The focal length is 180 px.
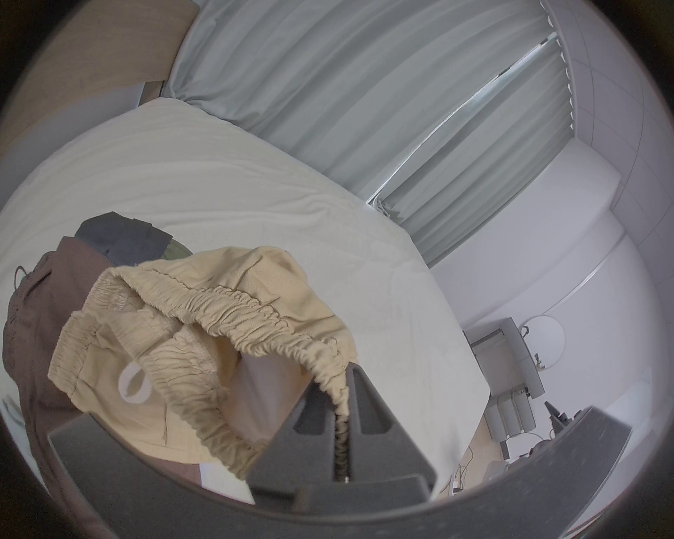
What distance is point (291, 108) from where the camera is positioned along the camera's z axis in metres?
0.722

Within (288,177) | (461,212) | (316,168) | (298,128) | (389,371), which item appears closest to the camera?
(389,371)

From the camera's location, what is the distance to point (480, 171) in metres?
1.176

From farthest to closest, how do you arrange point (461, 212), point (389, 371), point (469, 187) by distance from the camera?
point (461, 212), point (469, 187), point (389, 371)

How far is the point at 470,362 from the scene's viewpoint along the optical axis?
0.809 meters

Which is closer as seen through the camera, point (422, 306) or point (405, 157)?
point (422, 306)

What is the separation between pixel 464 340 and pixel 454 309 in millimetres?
1047

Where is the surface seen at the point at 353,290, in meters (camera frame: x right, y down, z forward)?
(0.044, 0.057, 0.492)

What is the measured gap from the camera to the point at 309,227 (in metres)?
0.539

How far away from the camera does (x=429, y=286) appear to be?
41.46 inches

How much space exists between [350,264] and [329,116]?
2.736 feet

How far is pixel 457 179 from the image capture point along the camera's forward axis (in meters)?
1.241

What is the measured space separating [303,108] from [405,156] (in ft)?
2.306

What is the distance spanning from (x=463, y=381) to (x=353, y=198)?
1171 millimetres

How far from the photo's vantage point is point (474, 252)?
1760 mm

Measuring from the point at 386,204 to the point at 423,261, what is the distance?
53.7 cm

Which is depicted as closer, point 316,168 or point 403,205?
point 316,168

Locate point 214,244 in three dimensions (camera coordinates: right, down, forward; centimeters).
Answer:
(-22.2, -4.7, 29.1)

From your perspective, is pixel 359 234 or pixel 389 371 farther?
pixel 359 234

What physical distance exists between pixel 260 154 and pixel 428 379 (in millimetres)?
1022

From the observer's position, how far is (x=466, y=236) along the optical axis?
1803 mm

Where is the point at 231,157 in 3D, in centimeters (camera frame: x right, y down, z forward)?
(-34.9, -37.2, 49.2)

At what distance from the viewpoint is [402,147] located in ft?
3.259
